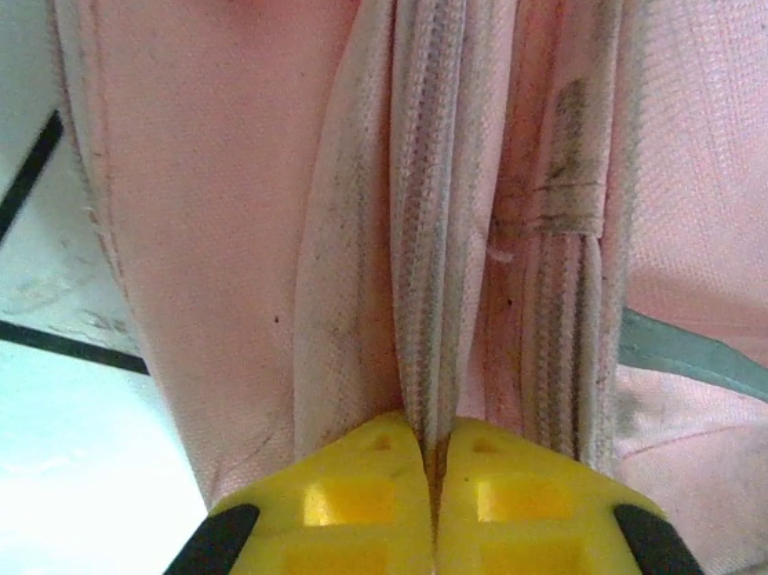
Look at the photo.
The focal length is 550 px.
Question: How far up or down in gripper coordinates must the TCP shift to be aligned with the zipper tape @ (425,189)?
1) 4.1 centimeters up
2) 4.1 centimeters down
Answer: 1)

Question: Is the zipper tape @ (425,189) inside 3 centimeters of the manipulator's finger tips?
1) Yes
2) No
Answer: 2)

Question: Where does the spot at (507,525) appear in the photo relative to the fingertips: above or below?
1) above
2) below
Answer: 2)

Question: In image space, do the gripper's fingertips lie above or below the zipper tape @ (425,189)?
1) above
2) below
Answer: 2)

